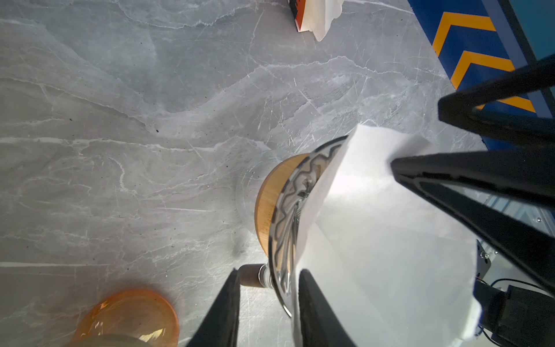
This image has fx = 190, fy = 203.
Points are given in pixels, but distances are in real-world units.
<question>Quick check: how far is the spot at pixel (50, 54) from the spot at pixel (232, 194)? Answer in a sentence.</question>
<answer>The distance from the spot at pixel (50, 54) to the spot at pixel (232, 194) is 0.253 m.</answer>
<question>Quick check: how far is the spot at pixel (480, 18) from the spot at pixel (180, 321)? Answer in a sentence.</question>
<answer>The distance from the spot at pixel (480, 18) to the spot at pixel (180, 321) is 0.663 m.</answer>
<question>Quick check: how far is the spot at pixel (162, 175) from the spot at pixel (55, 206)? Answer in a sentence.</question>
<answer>The distance from the spot at pixel (162, 175) to the spot at pixel (55, 206) is 0.112 m.</answer>
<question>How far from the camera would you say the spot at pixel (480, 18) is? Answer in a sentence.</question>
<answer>Looking through the camera, the spot at pixel (480, 18) is about 0.348 m away.</answer>
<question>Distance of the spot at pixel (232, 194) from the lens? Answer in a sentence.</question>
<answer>Measured from the camera, the spot at pixel (232, 194) is 0.267 m away.</answer>
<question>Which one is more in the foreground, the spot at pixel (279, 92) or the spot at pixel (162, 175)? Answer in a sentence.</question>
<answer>Of the spot at pixel (162, 175) and the spot at pixel (279, 92), the one nearer the lens is the spot at pixel (162, 175).</answer>
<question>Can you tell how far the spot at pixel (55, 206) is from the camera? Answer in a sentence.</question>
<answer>Measured from the camera, the spot at pixel (55, 206) is 0.217 m away.</answer>
